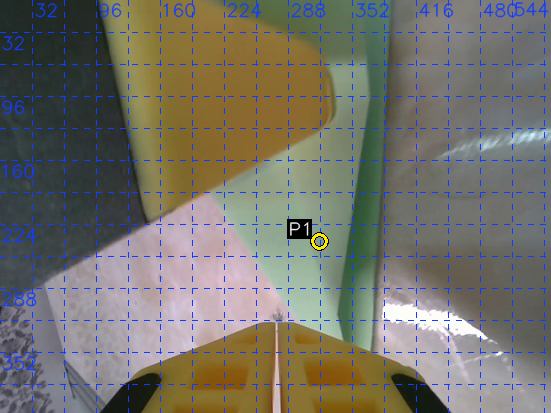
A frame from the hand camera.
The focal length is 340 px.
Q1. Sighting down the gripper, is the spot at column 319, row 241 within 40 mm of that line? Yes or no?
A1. Yes.

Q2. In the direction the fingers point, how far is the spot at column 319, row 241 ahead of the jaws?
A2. That'd be 36 mm.

